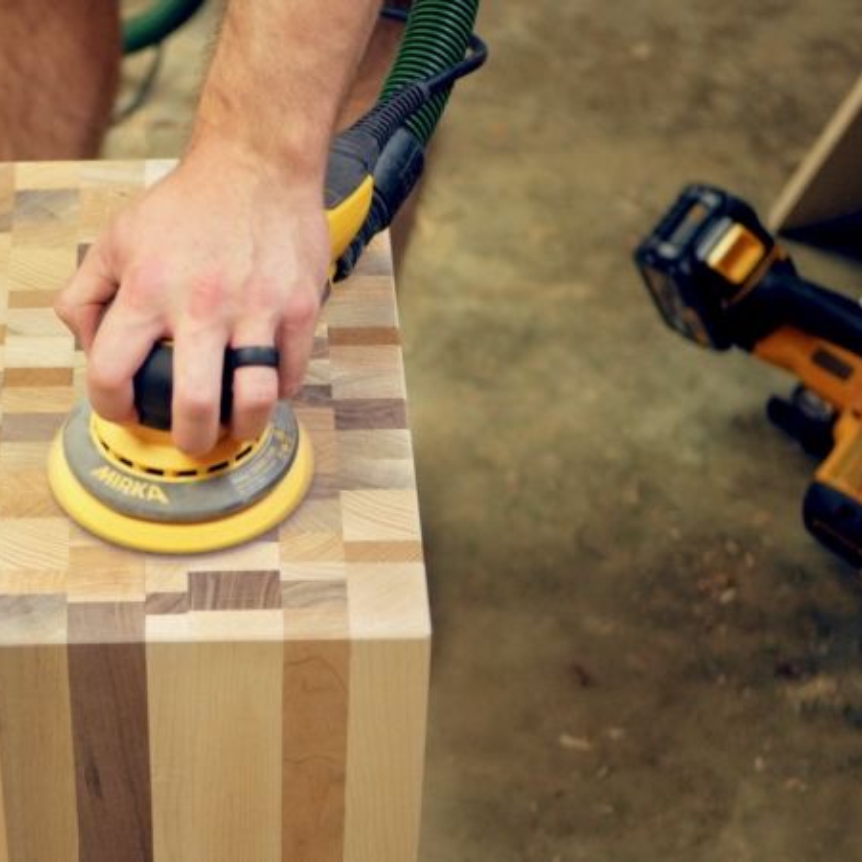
How long does the sanding disc measure from end to end? I need it in metres. Tell me briefly.
The actual length of the sanding disc is close to 0.14 m.
How far does the random orbital sander extend at its longest? I need it in metres. Tell me briefly.
A ruler laid along the random orbital sander would read about 0.36 m.
From this vantage point, how far off is the black rubber grip? I need it in metres. Tell me briefly.
The black rubber grip lies at roughly 1.42 m from the camera.
